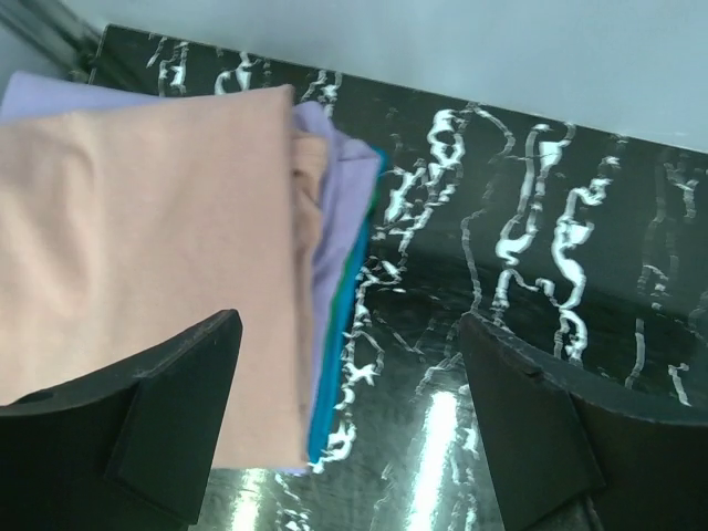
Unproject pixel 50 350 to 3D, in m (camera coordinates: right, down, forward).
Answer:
(-0.174, 0.046, 0.242)

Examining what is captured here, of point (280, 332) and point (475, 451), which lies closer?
point (280, 332)

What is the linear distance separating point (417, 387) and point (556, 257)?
0.448ft

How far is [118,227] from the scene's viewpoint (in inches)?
9.54

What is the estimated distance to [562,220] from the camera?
310 mm

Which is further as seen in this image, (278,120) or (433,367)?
(433,367)

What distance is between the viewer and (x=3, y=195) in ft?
0.842

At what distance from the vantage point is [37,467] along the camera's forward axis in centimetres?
5.8

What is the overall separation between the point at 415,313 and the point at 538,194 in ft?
0.409

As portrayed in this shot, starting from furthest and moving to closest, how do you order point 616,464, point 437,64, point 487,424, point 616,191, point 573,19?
point 616,191 → point 437,64 → point 573,19 → point 487,424 → point 616,464

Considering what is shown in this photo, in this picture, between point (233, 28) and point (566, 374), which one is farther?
point (233, 28)

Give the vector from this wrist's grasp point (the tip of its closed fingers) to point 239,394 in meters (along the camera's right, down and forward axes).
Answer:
(-0.060, 0.048, 0.081)

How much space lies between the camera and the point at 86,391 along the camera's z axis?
0.080 meters

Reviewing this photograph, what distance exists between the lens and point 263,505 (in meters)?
0.301

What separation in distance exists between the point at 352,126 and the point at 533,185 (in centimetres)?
13.9

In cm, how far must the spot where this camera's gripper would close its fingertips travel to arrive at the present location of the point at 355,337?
16.1

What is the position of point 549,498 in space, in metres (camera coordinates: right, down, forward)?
(0.039, 0.046, 0.086)

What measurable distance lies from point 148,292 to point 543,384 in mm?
210

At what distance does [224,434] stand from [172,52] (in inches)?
11.02

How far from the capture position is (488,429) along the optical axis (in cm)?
12.9

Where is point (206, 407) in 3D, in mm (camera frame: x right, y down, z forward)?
(-42, 39, 120)

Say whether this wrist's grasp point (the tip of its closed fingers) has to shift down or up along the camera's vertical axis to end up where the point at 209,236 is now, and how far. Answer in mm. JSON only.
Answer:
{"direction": "up", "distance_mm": 37}

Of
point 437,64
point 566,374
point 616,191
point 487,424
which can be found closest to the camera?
point 566,374

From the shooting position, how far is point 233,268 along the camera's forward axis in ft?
0.763

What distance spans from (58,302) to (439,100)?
28.3 cm

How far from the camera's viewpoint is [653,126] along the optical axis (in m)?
0.297

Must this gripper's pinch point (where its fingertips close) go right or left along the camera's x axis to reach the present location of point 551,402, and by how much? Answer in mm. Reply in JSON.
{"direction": "right", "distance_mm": 41}
